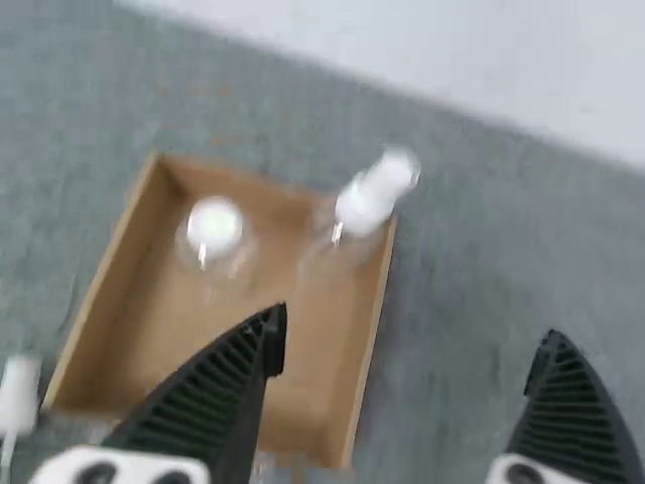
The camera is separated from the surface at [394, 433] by 12 in.
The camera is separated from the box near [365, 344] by 10 in.
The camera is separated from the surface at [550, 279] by 15 in.
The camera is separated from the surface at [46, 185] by 12 in.
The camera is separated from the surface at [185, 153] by 14 in.
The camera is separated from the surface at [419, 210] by 15 in.
